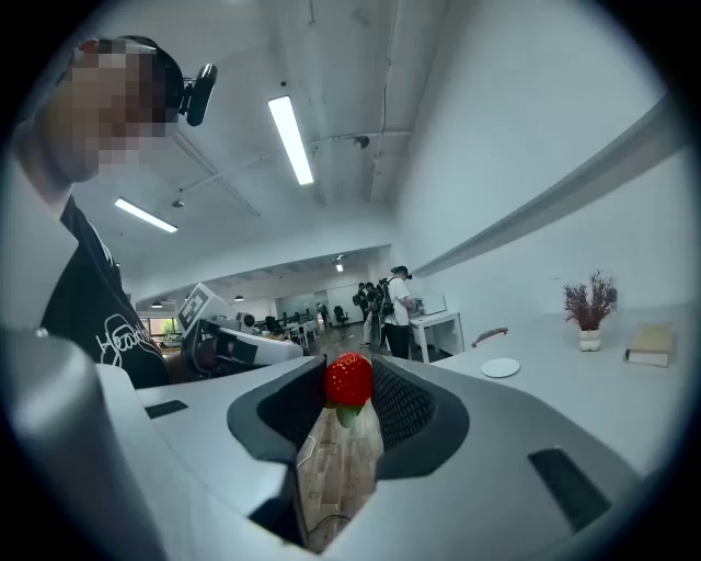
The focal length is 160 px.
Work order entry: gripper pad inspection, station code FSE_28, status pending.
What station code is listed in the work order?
FSE_28
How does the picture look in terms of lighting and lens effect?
It is a bright, cool-toned indoor shot with strong fisheye distortion and dark corners.
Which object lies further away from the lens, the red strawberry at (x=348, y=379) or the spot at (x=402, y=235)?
the spot at (x=402, y=235)
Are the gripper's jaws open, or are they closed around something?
The jaws are closed around an object, held between their tips.
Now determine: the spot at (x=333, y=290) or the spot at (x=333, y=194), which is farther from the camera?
the spot at (x=333, y=290)
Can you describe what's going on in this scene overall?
A gripper holds a red strawberry in a bright, white-walled office-like room, with a white table on the right carrying a small round plate, a vase of dried-looking flowers and a book. A person wearing a head-mounted device stands close by on the left, their face pixelated. More people, desks and chairs can be seen in the background.
